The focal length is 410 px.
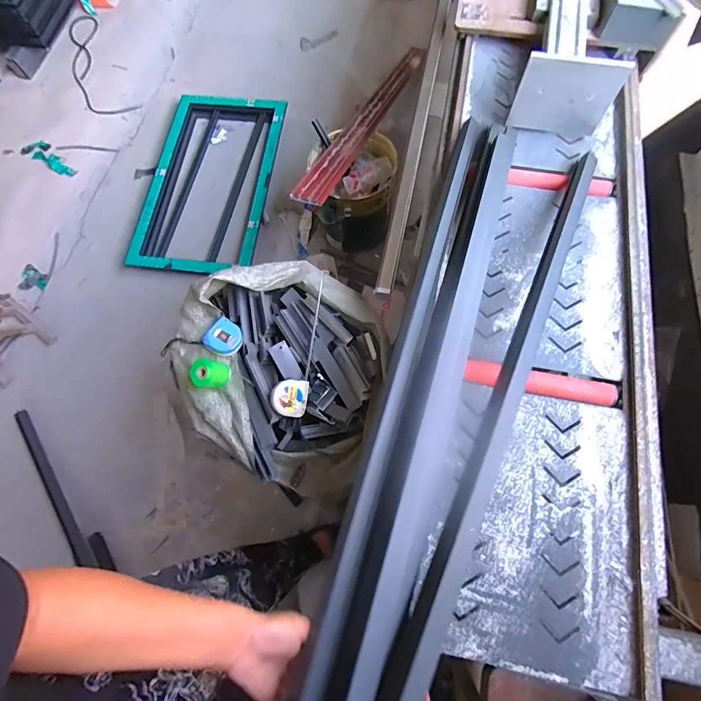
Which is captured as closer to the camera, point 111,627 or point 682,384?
point 111,627

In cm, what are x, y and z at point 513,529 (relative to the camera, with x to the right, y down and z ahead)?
(25.3, 27.8, 63.5)

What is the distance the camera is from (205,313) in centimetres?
84.4

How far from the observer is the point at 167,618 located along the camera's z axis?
397mm

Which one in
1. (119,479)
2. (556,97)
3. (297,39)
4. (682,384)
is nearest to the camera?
(556,97)

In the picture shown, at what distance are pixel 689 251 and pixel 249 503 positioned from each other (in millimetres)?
1614

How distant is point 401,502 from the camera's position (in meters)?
0.49

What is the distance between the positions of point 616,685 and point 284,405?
63.4 cm

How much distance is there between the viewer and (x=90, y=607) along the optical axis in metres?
0.36

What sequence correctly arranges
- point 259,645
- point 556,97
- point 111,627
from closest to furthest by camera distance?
1. point 111,627
2. point 259,645
3. point 556,97

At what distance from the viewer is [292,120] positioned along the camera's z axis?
2137mm

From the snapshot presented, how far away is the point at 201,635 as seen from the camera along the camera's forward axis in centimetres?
41.0

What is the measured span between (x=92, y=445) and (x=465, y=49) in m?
1.66

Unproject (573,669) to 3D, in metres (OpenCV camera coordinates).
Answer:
(0.314, 0.450, 0.575)

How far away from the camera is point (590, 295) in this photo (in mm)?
767

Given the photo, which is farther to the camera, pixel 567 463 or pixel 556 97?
pixel 556 97

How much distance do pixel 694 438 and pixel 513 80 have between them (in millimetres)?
1089

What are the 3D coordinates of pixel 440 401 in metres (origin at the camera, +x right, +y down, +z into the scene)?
(0.124, 0.071, 0.566)

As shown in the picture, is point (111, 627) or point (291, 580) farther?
point (291, 580)

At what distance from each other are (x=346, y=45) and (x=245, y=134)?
2.364 feet

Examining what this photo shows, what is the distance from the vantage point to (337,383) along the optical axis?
0.80 m

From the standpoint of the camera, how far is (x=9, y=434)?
1444 mm

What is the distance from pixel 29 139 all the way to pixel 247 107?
98.8 cm
